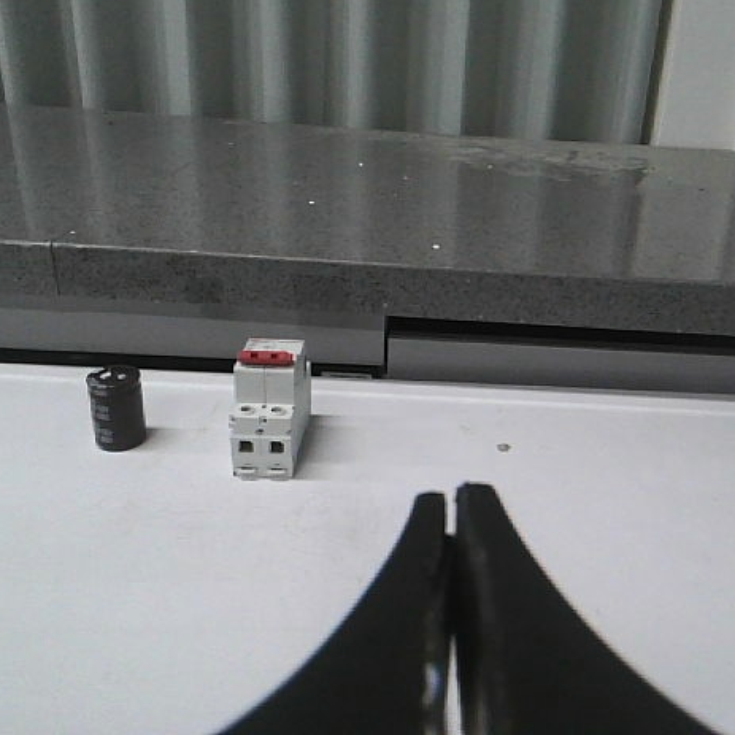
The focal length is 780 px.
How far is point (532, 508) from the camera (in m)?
0.456
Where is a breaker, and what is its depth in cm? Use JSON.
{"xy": [269, 418], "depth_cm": 45.1}
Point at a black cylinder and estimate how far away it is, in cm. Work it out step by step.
Location: (113, 386)
Edge pixels: (111, 365), (121, 449)
Apparent size = sqrt((121 - 111)^2 + (449 - 365)^2) = 85 px
Actual size: about 5.2 cm
Distance = focal length * actual size / apparent size = 780 * 5.2 / 85 = 47.7 cm
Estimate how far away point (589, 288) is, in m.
0.551
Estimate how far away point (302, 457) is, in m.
0.491
